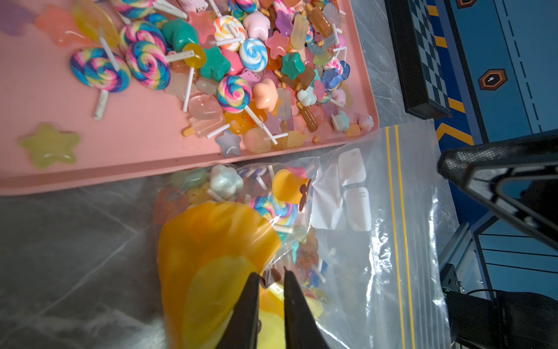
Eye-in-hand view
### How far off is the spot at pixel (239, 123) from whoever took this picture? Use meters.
It's 0.156 meters away.

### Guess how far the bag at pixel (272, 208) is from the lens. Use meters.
0.128 meters.

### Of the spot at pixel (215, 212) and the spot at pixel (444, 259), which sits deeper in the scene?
I'd go with the spot at pixel (444, 259).

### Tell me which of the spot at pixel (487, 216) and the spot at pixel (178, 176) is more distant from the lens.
The spot at pixel (487, 216), it's more distant.

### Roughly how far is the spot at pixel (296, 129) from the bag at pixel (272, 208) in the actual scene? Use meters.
It comes to 0.097 meters.

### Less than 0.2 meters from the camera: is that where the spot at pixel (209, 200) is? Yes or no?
Yes.

